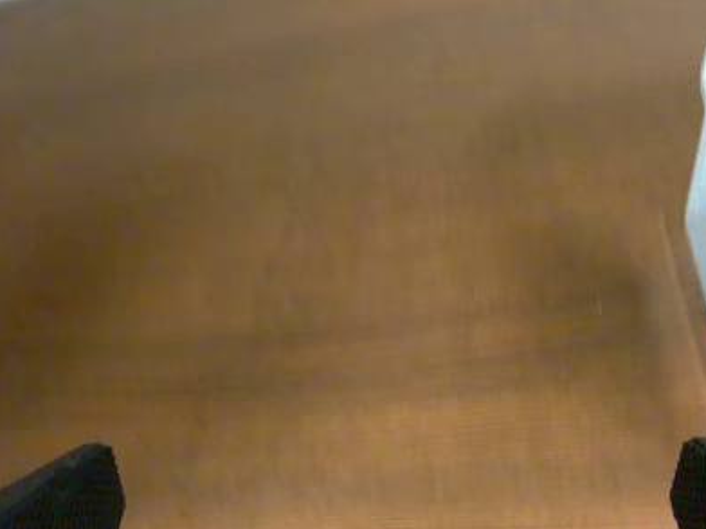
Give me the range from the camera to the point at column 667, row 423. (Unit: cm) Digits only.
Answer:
23.2
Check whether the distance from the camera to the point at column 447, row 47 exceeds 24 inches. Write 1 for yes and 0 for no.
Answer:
0
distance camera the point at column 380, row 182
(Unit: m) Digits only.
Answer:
0.339
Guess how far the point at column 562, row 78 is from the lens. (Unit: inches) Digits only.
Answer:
13.4
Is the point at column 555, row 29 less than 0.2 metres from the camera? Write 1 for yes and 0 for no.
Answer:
0
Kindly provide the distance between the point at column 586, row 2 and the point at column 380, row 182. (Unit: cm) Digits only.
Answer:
18.3
